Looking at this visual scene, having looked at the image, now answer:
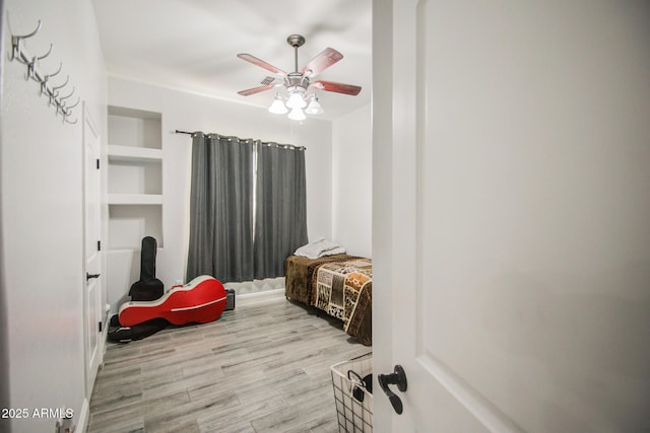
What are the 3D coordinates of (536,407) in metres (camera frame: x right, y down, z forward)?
(0.31, 0.28, 0.41)

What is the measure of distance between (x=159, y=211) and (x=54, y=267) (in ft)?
9.62

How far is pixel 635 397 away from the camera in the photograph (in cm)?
31

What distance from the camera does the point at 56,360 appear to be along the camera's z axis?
1.13 m

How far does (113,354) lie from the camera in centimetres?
264

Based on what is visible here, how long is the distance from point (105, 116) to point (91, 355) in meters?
2.35

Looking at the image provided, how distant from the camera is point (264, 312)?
12.4ft

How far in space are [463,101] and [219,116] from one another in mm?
4024

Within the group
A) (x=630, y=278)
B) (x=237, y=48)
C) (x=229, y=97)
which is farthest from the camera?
(x=229, y=97)

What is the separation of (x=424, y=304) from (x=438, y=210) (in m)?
0.24

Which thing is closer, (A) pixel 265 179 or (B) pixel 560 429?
(B) pixel 560 429

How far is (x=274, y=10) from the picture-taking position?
2.22 meters

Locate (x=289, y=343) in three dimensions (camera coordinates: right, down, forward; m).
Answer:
(-0.36, 1.30, 2.91)

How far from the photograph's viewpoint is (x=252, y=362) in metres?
2.53

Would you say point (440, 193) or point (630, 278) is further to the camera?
point (440, 193)

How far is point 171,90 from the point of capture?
143 inches

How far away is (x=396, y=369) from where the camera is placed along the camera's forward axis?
0.76 metres

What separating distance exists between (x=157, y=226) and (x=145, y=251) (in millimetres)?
557

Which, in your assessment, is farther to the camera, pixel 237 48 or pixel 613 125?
pixel 237 48

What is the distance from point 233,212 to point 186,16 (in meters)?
2.30

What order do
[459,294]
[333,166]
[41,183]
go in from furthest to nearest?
[333,166], [41,183], [459,294]

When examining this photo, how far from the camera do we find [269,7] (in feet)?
7.20

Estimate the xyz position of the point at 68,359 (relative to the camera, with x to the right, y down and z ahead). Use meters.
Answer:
(-1.20, 0.67, 1.33)
